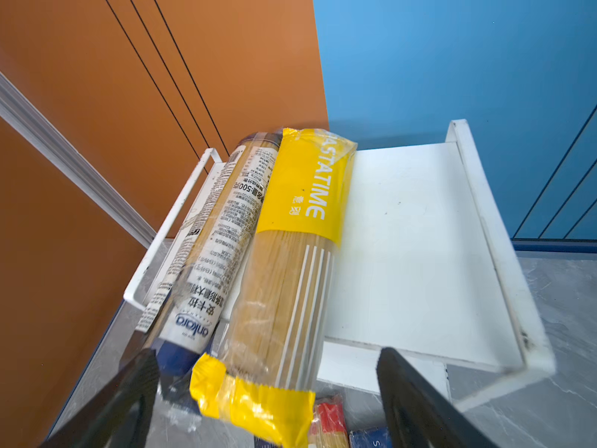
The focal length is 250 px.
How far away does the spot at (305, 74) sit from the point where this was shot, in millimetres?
around 356 mm
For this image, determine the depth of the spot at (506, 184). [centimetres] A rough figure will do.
around 45 cm
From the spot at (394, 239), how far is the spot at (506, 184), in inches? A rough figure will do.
around 14 in
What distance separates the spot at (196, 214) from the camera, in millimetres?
around 292 mm
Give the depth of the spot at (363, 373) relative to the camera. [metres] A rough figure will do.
around 0.32 m
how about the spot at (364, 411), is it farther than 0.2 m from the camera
yes
